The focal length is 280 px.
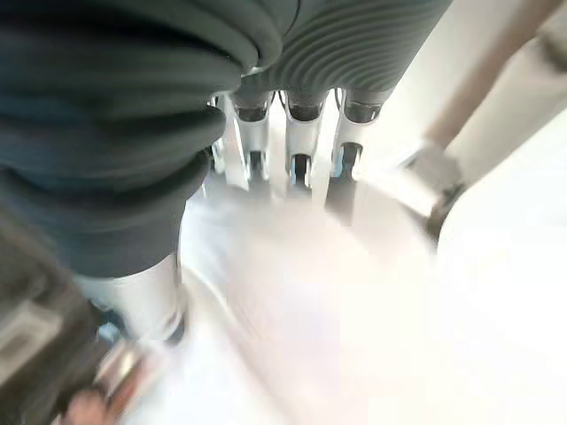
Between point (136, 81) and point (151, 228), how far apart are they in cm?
5.0

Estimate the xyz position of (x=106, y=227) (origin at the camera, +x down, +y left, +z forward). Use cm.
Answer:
(0.1, 4.2, 7.3)

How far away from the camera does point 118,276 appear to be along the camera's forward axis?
145 millimetres

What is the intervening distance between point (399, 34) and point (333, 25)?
18 mm

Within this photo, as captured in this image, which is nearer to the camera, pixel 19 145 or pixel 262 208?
pixel 19 145

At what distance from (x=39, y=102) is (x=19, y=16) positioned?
0.032 metres

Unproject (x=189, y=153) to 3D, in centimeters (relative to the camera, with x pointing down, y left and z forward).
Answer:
(-1.7, 1.9, 6.7)

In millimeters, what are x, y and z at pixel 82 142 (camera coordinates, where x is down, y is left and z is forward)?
(-15, 33, 50)

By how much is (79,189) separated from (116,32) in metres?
0.035

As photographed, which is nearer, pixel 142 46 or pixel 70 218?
pixel 142 46

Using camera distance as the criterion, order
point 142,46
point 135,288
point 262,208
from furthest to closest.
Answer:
point 262,208 → point 135,288 → point 142,46

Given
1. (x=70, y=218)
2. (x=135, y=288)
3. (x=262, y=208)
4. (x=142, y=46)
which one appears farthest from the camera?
(x=262, y=208)

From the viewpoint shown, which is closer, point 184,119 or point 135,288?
point 184,119

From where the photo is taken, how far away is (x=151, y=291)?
135mm

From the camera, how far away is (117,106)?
0.166 ft

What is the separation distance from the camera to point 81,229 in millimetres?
70

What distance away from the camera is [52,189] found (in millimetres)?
62

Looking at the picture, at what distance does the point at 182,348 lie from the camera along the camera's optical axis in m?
0.210

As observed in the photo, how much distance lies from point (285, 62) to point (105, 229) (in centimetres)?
6.8

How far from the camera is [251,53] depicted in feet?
0.201

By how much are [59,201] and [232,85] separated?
0.047 metres

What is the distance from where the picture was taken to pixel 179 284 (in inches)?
6.17

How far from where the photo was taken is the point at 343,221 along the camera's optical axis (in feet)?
0.695
